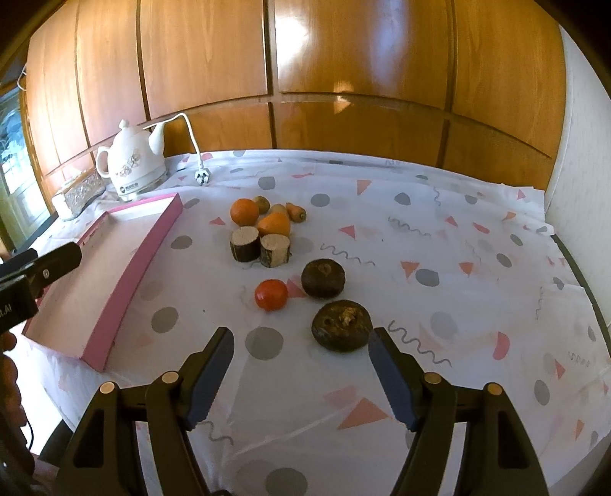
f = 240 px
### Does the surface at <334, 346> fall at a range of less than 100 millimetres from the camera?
no

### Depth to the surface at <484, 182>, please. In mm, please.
399 millimetres

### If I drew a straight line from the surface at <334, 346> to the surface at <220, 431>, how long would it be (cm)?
10.6 centimetres

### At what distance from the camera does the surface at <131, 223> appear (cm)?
34.1 centimetres

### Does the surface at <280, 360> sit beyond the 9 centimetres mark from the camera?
yes

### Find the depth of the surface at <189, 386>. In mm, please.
64 millimetres

